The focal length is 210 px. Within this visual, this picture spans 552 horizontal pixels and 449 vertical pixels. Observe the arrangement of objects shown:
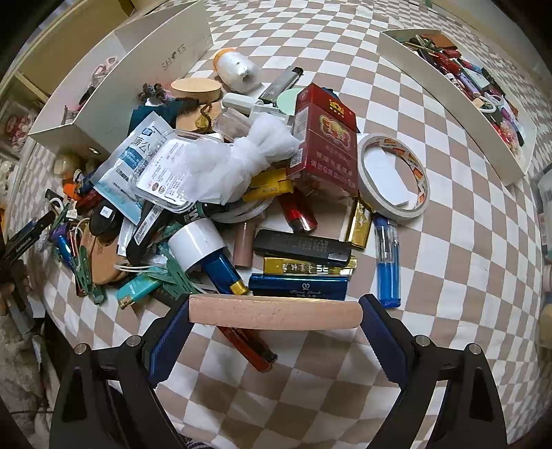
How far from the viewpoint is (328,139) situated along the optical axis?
0.464 ft

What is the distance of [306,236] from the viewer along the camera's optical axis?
0.568 feet

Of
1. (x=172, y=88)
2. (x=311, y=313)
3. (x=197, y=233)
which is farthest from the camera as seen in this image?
(x=172, y=88)

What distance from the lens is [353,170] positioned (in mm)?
155

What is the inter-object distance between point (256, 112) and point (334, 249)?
0.143 metres

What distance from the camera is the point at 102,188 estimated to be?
138 mm

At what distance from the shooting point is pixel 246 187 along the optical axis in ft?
0.451

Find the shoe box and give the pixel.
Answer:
[138, 62]

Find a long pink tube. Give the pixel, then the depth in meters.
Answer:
(274, 311), 0.101 meters

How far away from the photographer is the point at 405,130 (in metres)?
0.197

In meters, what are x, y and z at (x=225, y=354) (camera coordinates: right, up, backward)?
(-0.047, -0.105, -0.167)

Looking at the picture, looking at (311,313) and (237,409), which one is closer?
(311,313)

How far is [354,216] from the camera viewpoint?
0.577 ft

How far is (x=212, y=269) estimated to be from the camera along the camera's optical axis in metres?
0.168

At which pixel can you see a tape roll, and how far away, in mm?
(393, 176), 177 mm

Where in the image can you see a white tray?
(459, 114)

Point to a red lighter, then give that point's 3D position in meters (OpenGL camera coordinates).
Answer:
[248,345], at (-0.024, -0.091, -0.161)

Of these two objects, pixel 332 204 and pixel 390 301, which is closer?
pixel 390 301

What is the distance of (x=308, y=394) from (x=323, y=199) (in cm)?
17.9

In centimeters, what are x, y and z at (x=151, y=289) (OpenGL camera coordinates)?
(-11.8, -4.8, -16.9)

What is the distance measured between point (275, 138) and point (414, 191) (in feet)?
0.497

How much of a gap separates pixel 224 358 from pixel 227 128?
0.651 ft

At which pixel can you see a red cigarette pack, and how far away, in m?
(324, 138), 0.139 m
